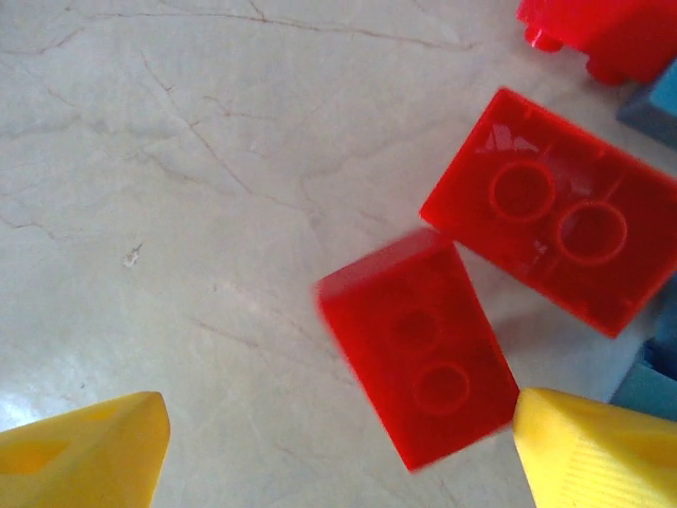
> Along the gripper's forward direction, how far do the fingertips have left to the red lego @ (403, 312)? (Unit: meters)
0.017 meters
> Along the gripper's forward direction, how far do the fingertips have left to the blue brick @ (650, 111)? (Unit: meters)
0.022 meters
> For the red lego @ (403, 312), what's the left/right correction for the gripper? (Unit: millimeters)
Right by 15 millimeters
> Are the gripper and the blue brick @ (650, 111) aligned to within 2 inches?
No
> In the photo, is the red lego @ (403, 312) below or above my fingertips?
Above
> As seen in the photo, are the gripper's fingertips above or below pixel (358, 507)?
Above
